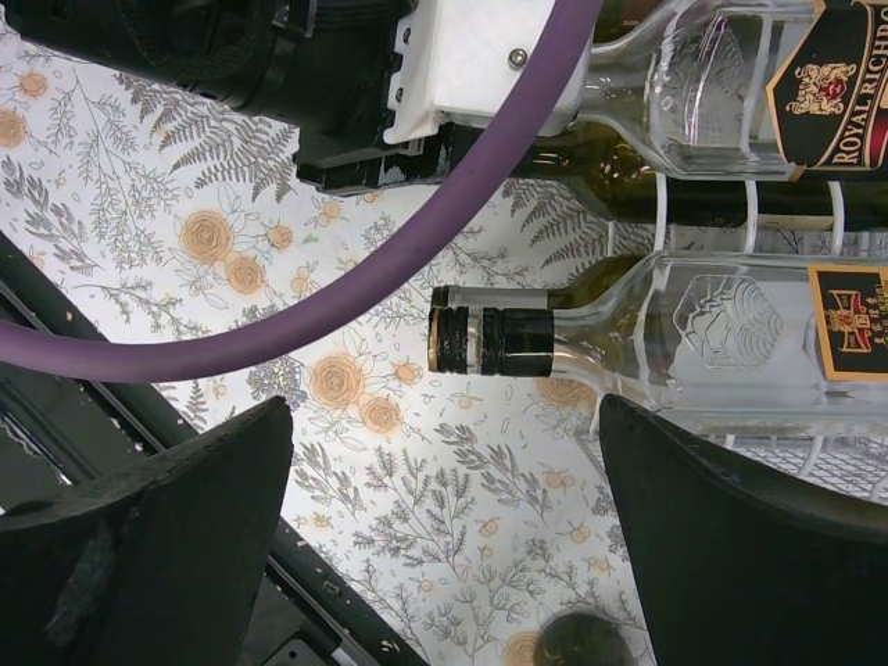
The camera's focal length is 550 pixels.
Suppose a toy car drives from the wine bottle seen at (602, 274) straight to the photo's right side. Does it have to cross the middle of the photo? -> No
After spinning the image half a turn, is the wine rack seen at (849, 465) on the right-hand side? -> No
